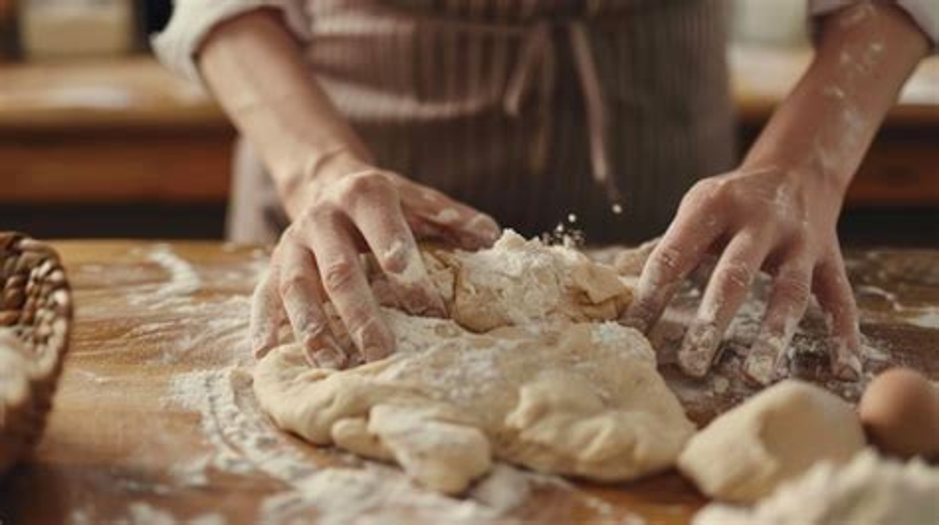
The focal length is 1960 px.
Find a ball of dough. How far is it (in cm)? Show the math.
Pixel: (771, 442)
Opposite edges: (684, 474), (852, 411)
Span in pixels = √((852 − 684)² + (474 − 411)²) = 179 px
Physical span ≈ 10.5 cm
Distance = focal length × physical span ÷ span in pixels = 1960 × 10.5 ÷ 179 = 115.0 cm
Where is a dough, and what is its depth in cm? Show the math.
Pixel: (496, 379)
Opposite edges: (258, 395), (654, 367)
Span in pixels = √((654 − 258)² + (395 − 367)²) = 397 px
Physical span ≈ 24.8 cm
Distance = focal length × physical span ÷ span in pixels = 1960 × 24.8 ÷ 397 = 122.4 cm
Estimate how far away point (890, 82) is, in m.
1.522
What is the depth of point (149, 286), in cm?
151.7
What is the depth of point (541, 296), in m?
1.321
